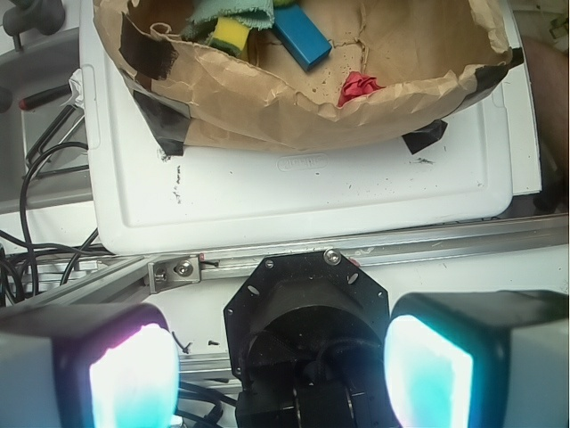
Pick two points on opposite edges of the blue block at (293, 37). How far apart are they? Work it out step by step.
Real span ≈ 3.3 cm
Edges: (284, 45), (312, 23)
Span in the image = √((312 − 284)² + (45 − 23)²) = 36 px
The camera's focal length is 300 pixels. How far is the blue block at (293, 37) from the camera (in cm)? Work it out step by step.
Distance = focal length × real span ÷ span in the image = 300 × 3.3 ÷ 36 = 27.5 cm
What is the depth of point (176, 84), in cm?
16.4
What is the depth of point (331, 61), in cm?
28.4
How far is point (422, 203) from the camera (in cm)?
28.6
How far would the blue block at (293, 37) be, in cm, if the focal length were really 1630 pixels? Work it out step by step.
Distance = focal length × real span ÷ span in the image = 1630 × 3.3 ÷ 36 = 149.4 cm
